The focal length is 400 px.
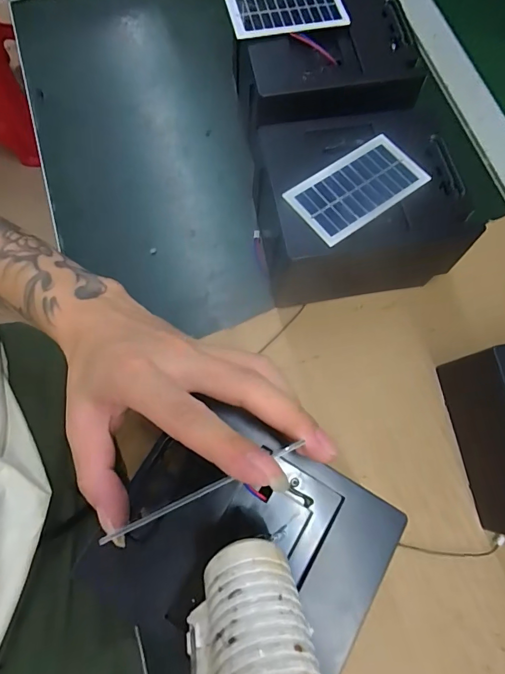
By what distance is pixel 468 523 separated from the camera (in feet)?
0.943

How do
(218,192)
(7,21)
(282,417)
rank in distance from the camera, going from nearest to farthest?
(282,417), (218,192), (7,21)

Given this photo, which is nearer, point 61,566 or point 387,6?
point 387,6

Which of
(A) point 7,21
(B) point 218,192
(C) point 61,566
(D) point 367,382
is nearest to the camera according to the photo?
(D) point 367,382

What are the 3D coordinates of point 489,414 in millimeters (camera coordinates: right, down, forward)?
(169, 55, 290)

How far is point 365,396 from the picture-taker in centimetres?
31.3

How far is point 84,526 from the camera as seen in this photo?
1.446ft

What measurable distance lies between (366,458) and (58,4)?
1.771 ft

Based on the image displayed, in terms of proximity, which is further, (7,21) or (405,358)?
(7,21)

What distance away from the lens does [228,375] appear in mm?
202

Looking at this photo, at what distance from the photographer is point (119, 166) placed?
1.187ft

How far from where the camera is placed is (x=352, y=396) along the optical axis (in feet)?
1.023

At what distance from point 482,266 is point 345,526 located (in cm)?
24.6

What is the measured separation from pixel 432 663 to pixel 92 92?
0.540 meters

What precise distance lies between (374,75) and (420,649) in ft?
1.332

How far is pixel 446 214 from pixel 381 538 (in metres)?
0.212

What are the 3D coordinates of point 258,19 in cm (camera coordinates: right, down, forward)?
(0.5, -25.3, 31.5)

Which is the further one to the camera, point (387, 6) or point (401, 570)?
point (387, 6)

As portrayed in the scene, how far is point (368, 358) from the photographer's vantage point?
321mm

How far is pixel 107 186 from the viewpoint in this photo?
35.6 cm

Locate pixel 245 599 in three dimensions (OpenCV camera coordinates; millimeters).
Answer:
(-3, 102, 159)

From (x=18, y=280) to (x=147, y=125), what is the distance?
204mm

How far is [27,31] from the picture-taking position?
399 millimetres
